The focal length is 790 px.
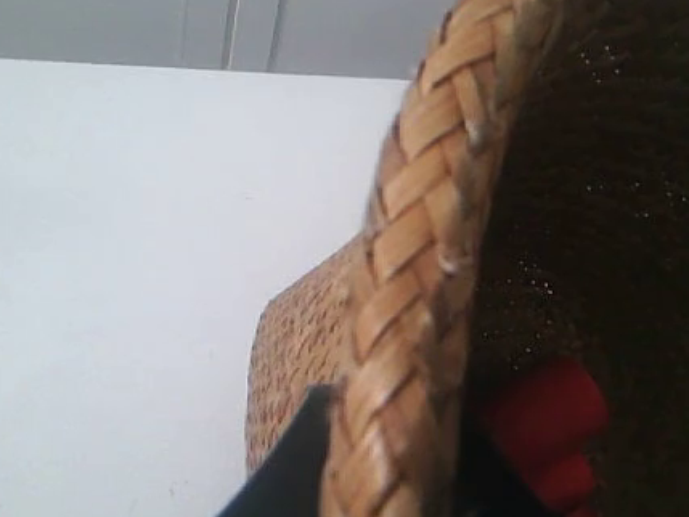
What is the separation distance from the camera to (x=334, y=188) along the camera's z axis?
1.922 ft

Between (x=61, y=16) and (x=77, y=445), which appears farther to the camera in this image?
(x=61, y=16)

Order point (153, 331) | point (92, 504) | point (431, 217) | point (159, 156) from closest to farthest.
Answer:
point (431, 217) → point (92, 504) → point (153, 331) → point (159, 156)

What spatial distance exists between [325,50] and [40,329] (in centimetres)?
68.9

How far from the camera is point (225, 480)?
15.94 inches

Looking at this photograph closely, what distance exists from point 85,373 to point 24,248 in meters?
0.100

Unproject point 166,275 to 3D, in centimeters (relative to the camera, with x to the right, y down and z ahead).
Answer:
(-10.9, 1.0, 49.0)

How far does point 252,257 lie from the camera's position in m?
0.517

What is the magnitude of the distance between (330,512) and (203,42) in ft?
3.085

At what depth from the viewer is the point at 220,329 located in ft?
1.541

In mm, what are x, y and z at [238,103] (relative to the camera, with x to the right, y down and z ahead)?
(-85, -125, 635)

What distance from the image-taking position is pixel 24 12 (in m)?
0.879

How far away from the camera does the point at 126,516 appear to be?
0.382m

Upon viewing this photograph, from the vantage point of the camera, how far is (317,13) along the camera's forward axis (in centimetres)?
100.1

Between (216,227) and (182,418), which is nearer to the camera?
(182,418)

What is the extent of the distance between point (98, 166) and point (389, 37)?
1.986ft

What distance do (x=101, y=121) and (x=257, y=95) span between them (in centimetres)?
13.0

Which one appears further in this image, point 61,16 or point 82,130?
point 61,16

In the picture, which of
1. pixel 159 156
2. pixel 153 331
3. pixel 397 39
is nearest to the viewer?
pixel 153 331

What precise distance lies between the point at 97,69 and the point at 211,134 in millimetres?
110

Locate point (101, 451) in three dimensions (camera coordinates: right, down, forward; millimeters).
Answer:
(-120, 95, 402)

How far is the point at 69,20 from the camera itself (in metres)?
0.895

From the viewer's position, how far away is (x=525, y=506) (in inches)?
3.26
